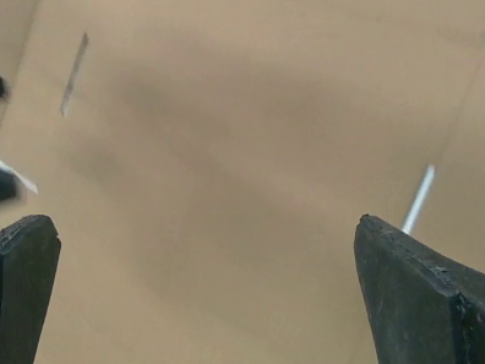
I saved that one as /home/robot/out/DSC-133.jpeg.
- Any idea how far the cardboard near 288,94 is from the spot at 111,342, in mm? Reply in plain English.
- Measured point to point, the cardboard near 288,94 and the spot at 111,342 are 197 millimetres apart.
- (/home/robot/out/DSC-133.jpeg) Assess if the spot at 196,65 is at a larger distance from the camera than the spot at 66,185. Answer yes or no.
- No
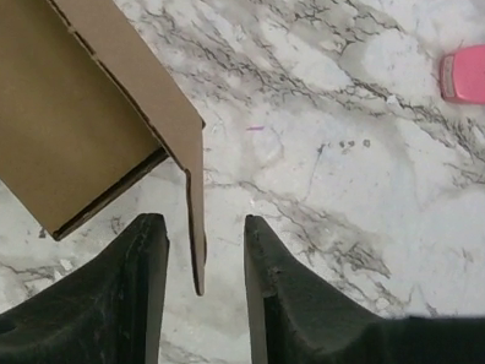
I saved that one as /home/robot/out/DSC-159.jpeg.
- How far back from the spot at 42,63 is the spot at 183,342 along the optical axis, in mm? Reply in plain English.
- From the camera, the spot at 183,342 is more distant than the spot at 42,63 by 208 millimetres.
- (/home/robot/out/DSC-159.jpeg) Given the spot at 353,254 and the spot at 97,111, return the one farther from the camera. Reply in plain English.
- Between the spot at 353,254 and the spot at 97,111, the more distant from the lens is the spot at 353,254.
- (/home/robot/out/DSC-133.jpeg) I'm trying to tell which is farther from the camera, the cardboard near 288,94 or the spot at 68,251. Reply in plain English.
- From the camera's viewpoint, the farther of the cardboard near 288,94 and the spot at 68,251 is the spot at 68,251.
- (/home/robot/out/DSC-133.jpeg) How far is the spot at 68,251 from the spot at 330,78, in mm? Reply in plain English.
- The segment joining the spot at 68,251 and the spot at 330,78 has a length of 220 millimetres.
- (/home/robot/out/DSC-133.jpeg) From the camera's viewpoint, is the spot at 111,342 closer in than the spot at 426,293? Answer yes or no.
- No
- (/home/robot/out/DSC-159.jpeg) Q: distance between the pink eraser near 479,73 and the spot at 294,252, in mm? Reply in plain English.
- The spot at 294,252 lies at a distance from the pink eraser near 479,73 of about 185 millimetres.
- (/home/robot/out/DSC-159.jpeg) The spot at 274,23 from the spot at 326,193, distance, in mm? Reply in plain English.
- The spot at 274,23 and the spot at 326,193 are 124 millimetres apart.
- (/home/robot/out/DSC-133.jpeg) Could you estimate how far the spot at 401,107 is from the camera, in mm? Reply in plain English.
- From where the picture was taken, the spot at 401,107 is about 259 millimetres away.
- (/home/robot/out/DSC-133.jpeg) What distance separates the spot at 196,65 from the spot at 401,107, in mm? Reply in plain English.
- The direct distance between the spot at 196,65 and the spot at 401,107 works out to 130 millimetres.
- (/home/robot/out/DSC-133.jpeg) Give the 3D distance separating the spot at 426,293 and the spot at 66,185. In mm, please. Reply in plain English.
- The direct distance between the spot at 426,293 and the spot at 66,185 works out to 325 millimetres.
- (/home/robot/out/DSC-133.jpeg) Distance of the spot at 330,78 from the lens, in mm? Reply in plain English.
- The spot at 330,78 lies at roughly 280 millimetres from the camera.
